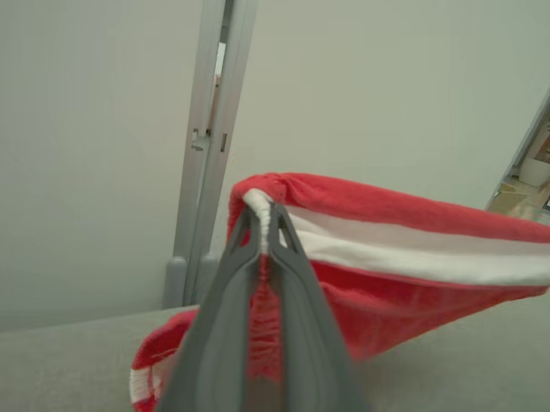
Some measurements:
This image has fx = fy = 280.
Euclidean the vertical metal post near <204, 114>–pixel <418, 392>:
45.4 centimetres
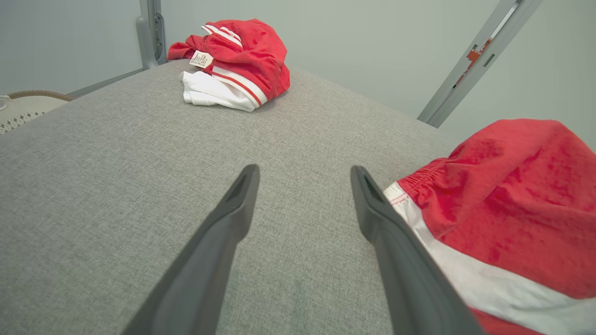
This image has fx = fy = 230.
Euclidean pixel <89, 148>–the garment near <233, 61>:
16.8 centimetres
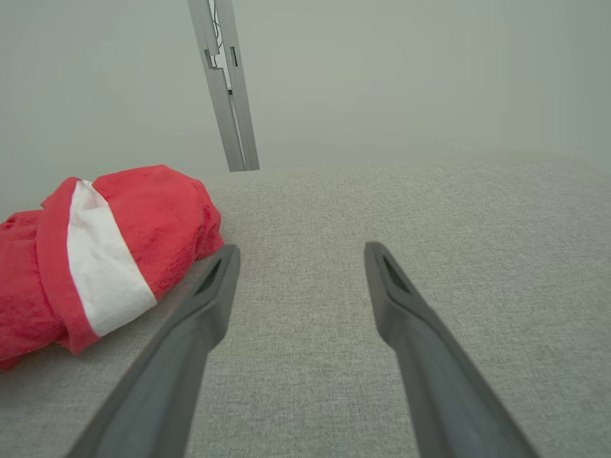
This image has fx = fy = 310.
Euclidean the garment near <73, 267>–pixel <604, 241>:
39.9 centimetres
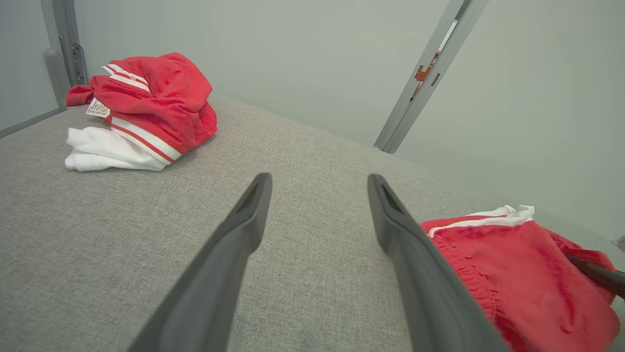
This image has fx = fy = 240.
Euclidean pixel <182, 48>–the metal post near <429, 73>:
68.1 centimetres
